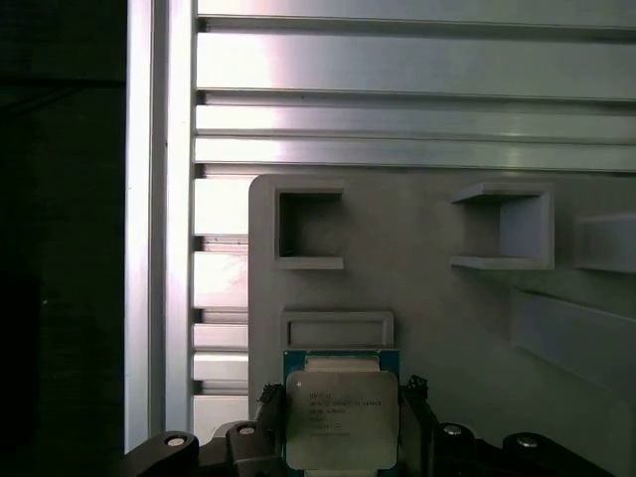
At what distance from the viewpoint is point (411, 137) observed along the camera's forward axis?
21.8 centimetres

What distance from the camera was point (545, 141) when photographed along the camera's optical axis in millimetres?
219

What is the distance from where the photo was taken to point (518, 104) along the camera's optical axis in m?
0.219

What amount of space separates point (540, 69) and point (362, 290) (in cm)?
15.8

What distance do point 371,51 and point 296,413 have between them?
18.7 centimetres

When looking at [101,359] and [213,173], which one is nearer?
[213,173]

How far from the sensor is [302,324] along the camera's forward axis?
202 mm

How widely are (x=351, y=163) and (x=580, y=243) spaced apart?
13.0 cm

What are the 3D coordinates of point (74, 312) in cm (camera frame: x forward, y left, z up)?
(104.3, 64.9, -18.4)

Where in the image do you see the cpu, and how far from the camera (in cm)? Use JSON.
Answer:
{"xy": [340, 421], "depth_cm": 14.8}

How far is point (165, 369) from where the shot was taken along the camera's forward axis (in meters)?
0.217

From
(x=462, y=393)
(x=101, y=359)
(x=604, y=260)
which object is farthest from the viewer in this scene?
(x=101, y=359)

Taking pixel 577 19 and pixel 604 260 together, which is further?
pixel 577 19

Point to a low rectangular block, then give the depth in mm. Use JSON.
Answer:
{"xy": [338, 328], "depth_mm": 202}

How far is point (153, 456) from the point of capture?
0.317ft

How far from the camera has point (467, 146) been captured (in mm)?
218

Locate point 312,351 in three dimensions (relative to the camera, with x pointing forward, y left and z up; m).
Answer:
(0.159, 0.002, -0.043)

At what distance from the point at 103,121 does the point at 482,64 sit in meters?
1.075

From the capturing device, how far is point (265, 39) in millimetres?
215
